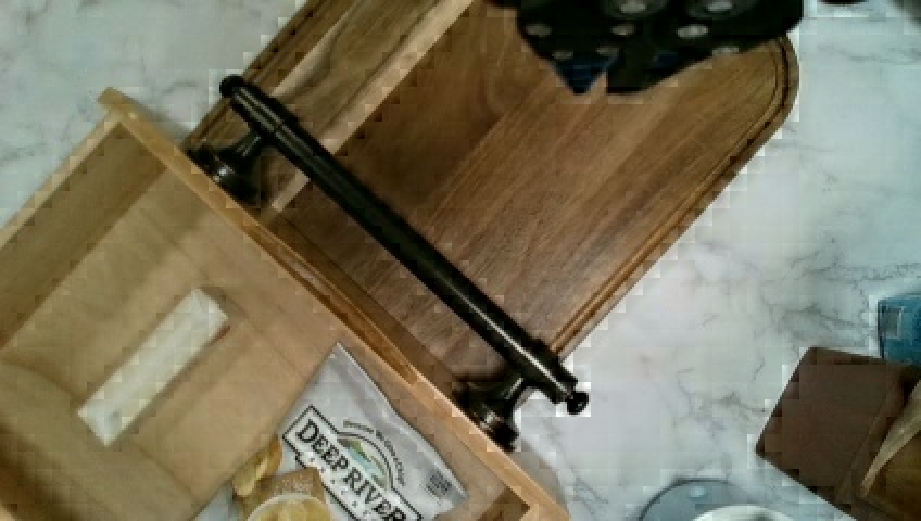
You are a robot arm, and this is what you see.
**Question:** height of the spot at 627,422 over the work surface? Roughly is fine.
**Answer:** 0 cm.

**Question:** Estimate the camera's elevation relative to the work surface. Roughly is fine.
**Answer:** 49 cm.

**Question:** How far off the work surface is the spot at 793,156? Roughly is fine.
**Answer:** 0 cm.

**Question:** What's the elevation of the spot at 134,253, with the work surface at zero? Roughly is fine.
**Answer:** 3 cm.

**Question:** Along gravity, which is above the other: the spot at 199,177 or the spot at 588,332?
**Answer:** The spot at 199,177.

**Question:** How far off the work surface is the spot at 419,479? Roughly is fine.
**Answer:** 5 cm.

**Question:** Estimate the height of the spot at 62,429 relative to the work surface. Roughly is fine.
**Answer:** 3 cm.

